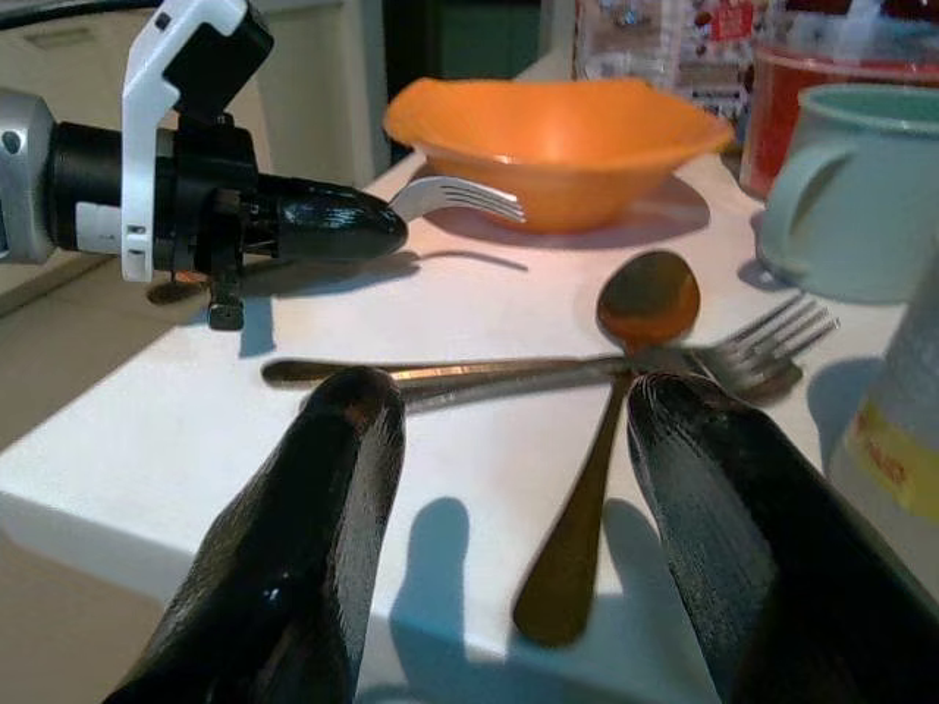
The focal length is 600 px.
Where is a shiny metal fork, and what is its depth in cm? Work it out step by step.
Location: (457, 195)
Edge pixels: (394, 198), (517, 199)
Span in the image = √((517 − 394)² + (199 − 198)²) = 123 px
True span ≈ 5.6 cm
Distance = focal length × true span / span in the image = 600 × 5.6 / 123 = 27.3 cm
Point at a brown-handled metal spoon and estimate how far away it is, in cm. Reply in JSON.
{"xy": [611, 402], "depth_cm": 20.2}
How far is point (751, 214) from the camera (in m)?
0.35
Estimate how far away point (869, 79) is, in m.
0.30
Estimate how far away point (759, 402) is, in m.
0.20
